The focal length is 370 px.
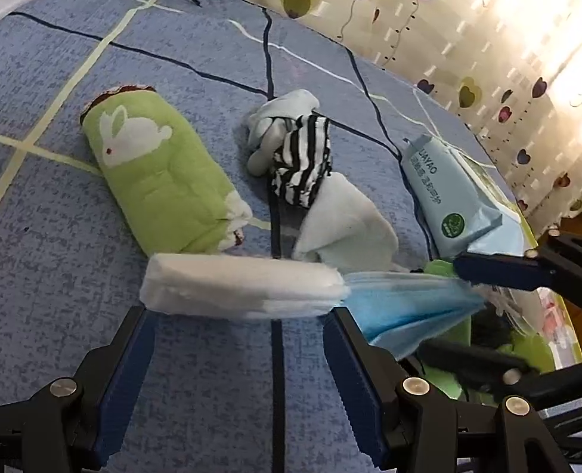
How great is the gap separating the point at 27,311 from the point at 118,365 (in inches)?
3.27

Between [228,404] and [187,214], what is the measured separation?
3.61 inches

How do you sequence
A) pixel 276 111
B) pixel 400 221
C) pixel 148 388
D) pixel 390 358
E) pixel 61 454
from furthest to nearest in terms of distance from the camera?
pixel 400 221 > pixel 276 111 > pixel 148 388 > pixel 390 358 > pixel 61 454

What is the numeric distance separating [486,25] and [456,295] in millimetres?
727

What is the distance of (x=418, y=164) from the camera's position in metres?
0.367

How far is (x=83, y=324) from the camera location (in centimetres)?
13.8

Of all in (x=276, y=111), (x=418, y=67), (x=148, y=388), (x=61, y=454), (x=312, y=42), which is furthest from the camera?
(x=418, y=67)

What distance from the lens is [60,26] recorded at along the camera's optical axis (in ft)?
0.799

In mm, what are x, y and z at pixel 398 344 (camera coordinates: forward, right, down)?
(183, 58, 57)

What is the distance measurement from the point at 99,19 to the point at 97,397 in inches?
14.11

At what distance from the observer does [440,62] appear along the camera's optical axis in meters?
0.683

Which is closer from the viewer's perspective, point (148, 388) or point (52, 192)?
point (148, 388)

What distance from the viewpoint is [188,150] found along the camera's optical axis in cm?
18.6

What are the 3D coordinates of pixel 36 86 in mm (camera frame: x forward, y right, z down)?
(195, -175, -106)

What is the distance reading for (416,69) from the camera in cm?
70.8

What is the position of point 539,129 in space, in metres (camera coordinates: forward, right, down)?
(0.867, 0.751, -0.298)

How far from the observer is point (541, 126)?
86.0cm

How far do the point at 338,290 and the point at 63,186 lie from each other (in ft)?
0.513

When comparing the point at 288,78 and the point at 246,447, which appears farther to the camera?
the point at 288,78

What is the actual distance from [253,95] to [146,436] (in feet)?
0.955

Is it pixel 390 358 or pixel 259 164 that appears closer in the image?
pixel 390 358

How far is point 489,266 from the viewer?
0.187m

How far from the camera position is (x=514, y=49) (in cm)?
64.0
